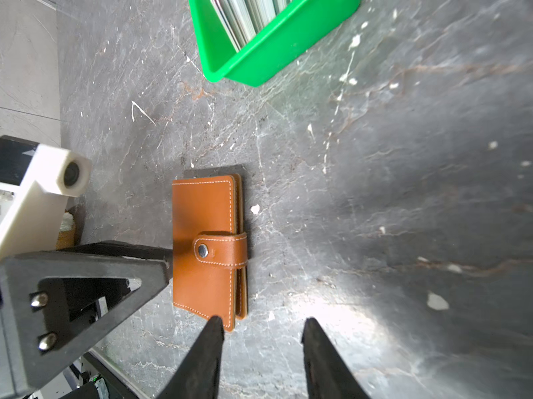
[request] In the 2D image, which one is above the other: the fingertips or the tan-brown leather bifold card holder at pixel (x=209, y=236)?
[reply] In the 2D image, the tan-brown leather bifold card holder at pixel (x=209, y=236) is above the fingertips.
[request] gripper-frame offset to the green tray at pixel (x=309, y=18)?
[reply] It's 2.6 centimeters to the right, 11.4 centimeters up and 7.9 centimeters forward in the gripper's frame.
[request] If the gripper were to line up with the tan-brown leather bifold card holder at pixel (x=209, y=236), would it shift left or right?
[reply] My answer: left.
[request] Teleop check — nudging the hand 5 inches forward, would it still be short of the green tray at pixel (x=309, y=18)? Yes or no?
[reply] no
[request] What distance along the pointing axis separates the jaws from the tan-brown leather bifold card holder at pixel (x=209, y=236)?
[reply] Approximately 7.3 centimeters.
